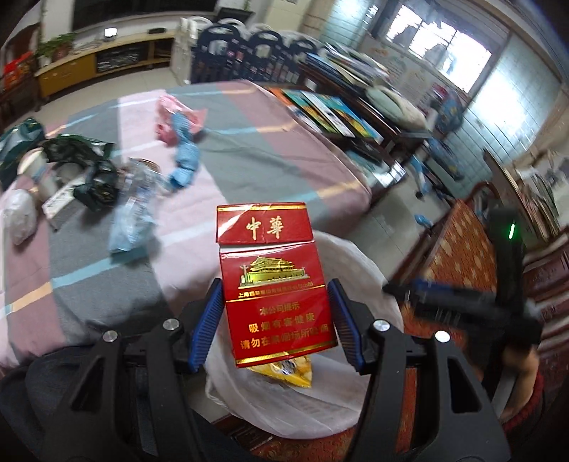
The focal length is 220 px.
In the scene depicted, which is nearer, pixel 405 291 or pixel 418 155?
pixel 405 291

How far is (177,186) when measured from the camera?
0.985ft

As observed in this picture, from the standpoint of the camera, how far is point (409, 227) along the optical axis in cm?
121.5

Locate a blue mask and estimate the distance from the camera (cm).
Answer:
[183,167], 31.2 cm

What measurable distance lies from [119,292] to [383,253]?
1098mm

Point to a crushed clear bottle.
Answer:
(132, 210)

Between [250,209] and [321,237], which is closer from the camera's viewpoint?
[250,209]

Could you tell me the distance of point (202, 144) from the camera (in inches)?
14.40

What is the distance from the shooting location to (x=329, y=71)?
654 millimetres

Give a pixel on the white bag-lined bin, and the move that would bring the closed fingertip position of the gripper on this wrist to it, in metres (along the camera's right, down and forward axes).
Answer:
(359, 270), offset (0.131, 0.030, 0.187)

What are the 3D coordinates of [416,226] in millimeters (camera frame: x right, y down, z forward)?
(948, -11, 1253)

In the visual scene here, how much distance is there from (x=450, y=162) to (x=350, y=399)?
172.6 centimetres

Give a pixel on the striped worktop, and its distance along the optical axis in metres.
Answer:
(249,142), 0.404 metres

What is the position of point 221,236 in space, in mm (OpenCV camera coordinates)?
(-29, 5, 117)

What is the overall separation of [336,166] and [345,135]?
11.7cm

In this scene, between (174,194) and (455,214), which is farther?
(455,214)

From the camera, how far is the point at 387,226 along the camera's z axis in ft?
3.753

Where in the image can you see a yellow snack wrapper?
(288,371)

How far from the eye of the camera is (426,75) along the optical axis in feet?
6.890

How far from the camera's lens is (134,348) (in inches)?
2.40

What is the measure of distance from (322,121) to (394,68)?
3527mm

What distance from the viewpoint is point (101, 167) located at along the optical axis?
0.212 m
